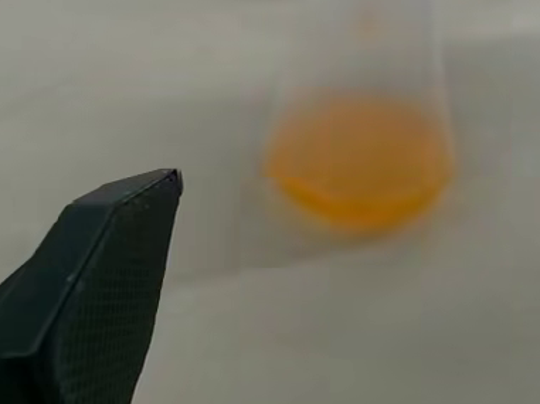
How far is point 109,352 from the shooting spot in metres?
0.073

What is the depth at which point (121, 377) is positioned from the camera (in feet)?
0.251

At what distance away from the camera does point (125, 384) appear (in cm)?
7.8

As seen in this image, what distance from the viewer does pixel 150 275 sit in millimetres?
89

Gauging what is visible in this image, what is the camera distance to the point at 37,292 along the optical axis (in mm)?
65

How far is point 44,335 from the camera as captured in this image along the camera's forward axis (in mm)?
60

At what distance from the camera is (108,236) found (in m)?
0.073

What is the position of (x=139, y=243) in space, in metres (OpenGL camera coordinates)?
(-0.019, -0.006, -0.083)

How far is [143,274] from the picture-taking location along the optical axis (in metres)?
0.085

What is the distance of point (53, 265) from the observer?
0.222ft
